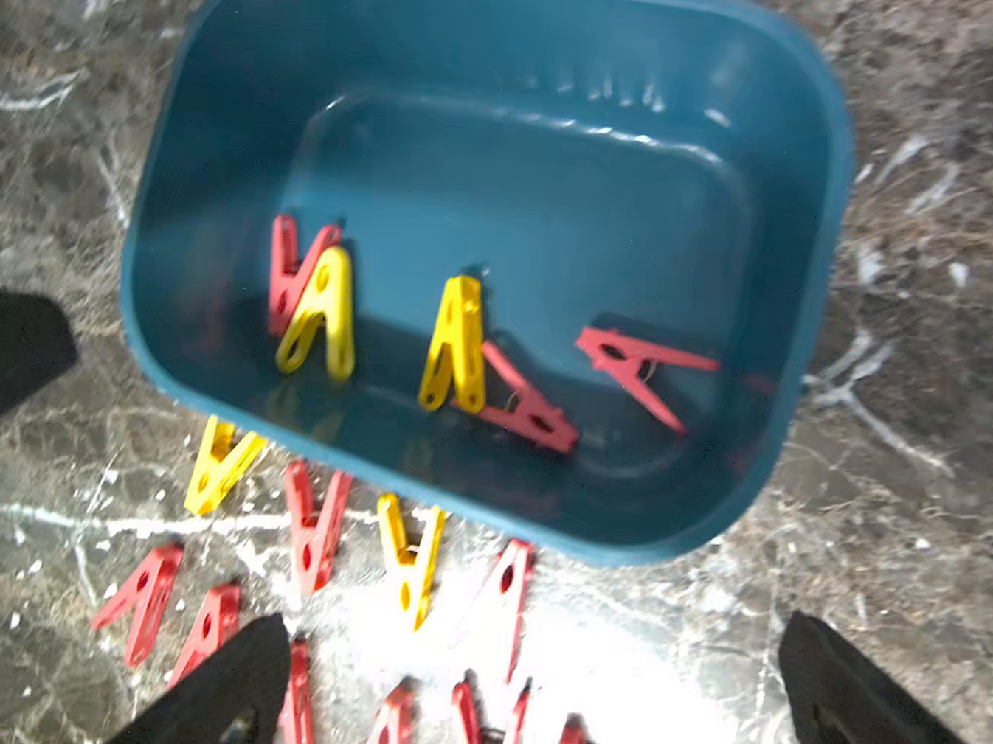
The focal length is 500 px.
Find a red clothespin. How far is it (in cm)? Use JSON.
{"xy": [147, 588], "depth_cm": 24.7}
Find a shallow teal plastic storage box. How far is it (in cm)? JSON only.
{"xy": [590, 143], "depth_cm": 22.1}
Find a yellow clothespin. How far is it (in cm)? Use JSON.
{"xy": [221, 465], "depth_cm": 24.2}
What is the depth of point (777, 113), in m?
0.17
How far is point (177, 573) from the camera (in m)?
0.26
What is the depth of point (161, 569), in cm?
24.9
